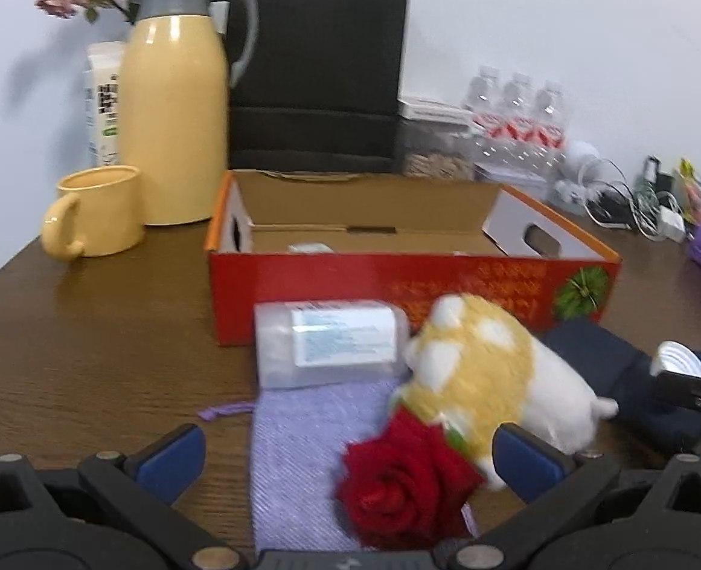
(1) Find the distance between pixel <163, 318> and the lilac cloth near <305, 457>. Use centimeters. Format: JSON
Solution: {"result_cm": 18.9}
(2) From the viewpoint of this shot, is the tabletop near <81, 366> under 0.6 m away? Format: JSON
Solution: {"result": true}
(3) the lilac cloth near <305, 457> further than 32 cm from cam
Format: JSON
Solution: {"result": false}
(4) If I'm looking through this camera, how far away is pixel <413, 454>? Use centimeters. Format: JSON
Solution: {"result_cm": 15.2}
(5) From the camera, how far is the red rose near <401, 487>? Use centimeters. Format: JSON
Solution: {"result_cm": 14.7}
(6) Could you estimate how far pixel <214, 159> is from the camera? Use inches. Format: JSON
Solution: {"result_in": 19.9}
